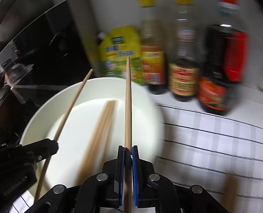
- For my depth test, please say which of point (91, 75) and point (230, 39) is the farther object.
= point (91, 75)
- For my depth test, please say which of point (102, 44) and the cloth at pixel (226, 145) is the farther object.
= point (102, 44)
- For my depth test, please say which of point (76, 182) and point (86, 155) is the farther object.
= point (86, 155)
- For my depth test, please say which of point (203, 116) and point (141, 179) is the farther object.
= point (203, 116)
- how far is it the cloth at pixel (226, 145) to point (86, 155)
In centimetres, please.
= 27.5
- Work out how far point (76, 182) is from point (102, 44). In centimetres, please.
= 35.6
